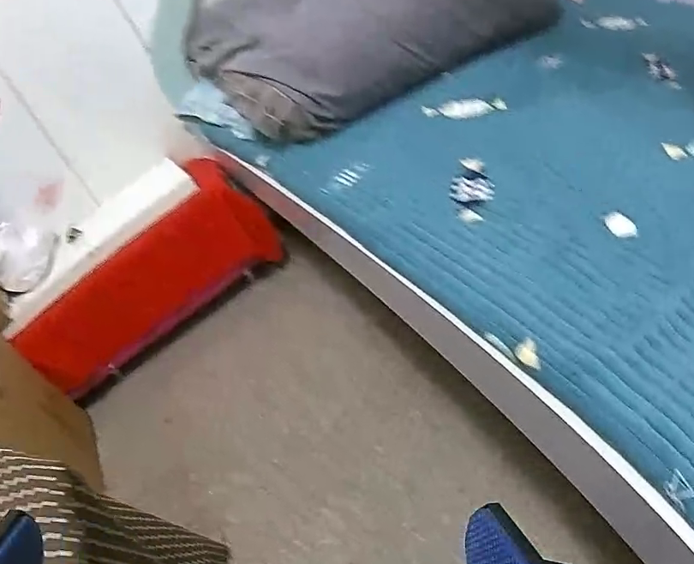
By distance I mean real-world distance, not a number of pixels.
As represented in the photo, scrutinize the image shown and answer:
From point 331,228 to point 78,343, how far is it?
86.3 cm

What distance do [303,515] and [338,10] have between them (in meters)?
1.069

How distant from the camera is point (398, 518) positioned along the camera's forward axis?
89.6 cm

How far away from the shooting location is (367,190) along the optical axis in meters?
0.906

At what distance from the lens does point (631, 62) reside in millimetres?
937

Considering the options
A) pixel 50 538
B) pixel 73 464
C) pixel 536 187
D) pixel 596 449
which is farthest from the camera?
pixel 73 464

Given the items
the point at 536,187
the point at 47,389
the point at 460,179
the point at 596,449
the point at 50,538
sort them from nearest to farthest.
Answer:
the point at 50,538 → the point at 596,449 → the point at 536,187 → the point at 460,179 → the point at 47,389

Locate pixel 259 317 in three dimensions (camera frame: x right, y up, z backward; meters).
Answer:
(-0.246, -0.099, -1.471)

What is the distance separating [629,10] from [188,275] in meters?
1.445

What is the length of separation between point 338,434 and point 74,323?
794mm

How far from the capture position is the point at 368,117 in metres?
1.122

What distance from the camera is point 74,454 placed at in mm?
1162

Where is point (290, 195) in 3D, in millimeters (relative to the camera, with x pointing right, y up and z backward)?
(-112, 179, -1068)

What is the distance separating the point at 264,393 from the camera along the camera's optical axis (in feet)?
4.092

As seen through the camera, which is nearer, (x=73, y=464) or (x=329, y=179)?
(x=329, y=179)

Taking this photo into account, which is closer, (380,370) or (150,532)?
(150,532)

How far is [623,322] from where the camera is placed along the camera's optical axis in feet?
1.701

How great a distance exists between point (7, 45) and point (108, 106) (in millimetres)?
386

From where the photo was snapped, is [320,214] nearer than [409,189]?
No

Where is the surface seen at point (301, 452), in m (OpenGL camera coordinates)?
(-0.093, -0.360, -1.082)

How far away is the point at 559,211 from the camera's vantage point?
690 mm

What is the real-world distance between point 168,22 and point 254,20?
38.7 centimetres

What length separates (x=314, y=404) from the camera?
1.168 metres
